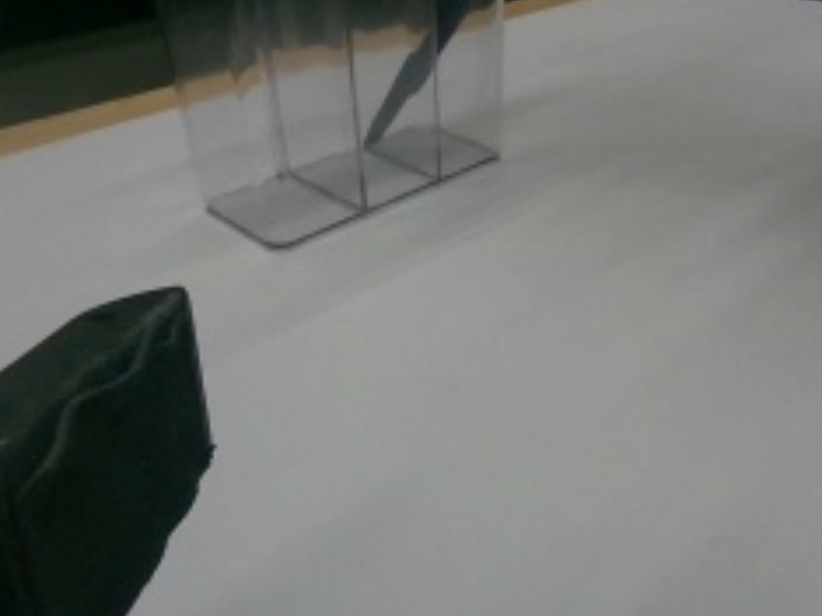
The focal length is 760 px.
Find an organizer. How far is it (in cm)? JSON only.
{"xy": [334, 85], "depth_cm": 27.6}
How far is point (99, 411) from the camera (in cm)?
7.2
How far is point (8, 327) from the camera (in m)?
0.253
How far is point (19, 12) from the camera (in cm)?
154.9
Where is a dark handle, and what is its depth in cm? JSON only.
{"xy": [424, 71], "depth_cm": 30.3}
